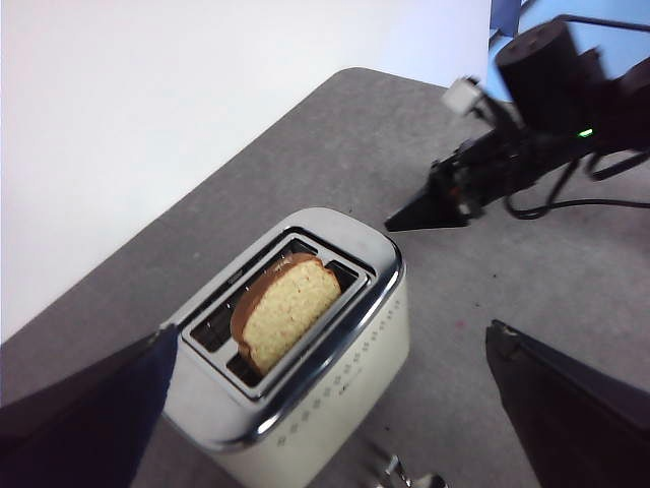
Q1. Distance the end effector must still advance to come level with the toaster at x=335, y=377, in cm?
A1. 22 centimeters or so.

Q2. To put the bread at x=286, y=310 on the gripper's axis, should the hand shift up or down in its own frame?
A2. Go down.

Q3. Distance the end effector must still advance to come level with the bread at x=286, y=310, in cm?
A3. 24 centimeters or so.

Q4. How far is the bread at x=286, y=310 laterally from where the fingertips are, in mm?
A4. I'd say 39 millimeters to the left.

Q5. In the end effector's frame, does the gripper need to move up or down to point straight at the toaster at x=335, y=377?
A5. Go down.

